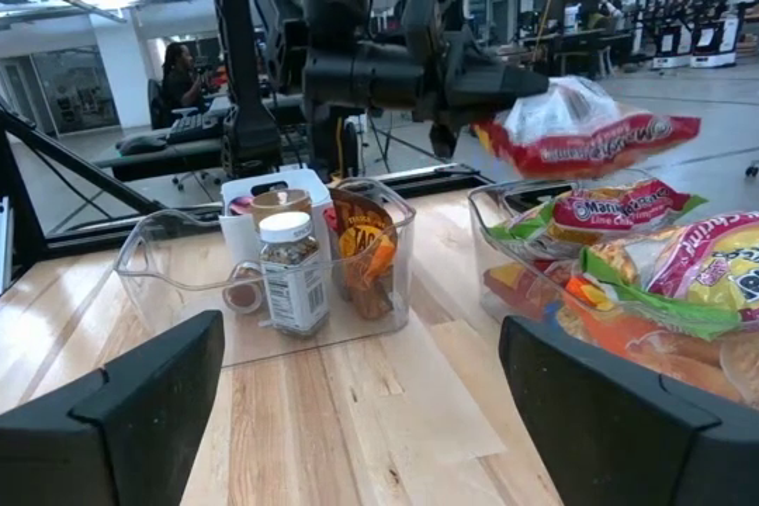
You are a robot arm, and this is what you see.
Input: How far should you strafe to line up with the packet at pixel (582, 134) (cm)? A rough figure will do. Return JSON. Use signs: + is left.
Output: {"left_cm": -17}
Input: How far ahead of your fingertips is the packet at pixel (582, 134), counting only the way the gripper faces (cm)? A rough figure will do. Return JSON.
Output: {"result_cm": 23}
